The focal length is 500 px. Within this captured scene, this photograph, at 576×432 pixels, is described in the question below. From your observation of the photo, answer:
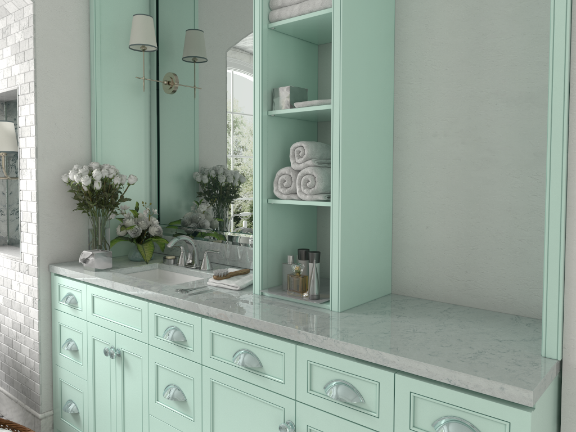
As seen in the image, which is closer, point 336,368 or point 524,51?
point 336,368

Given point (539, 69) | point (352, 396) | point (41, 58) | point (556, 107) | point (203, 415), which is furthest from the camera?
point (41, 58)

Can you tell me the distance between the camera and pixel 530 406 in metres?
1.37

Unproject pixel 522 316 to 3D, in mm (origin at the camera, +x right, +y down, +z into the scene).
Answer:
(944, 491, 2008)

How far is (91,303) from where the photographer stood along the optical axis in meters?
2.81

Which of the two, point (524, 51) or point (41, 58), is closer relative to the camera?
point (524, 51)

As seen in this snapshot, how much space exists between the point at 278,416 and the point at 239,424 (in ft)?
0.79

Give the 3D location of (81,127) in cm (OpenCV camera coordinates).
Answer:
(-135, -44, 326)

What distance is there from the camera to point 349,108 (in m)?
2.07

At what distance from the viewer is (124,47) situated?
135 inches

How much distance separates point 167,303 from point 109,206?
1023 millimetres

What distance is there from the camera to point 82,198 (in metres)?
3.18

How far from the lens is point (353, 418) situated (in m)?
1.69

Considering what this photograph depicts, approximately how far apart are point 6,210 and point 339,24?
3051mm

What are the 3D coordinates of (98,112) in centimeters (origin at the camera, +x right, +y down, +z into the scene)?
(-125, -55, 328)

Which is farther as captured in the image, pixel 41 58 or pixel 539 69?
pixel 41 58

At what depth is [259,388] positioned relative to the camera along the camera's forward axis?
1980mm

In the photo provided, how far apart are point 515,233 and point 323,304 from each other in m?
0.84

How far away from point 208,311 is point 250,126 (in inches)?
48.3

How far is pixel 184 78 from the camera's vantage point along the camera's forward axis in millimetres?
3348

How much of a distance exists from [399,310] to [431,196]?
1.76ft

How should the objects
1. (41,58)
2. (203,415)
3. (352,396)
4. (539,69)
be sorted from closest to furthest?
(352,396) → (539,69) → (203,415) → (41,58)

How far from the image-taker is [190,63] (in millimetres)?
3306
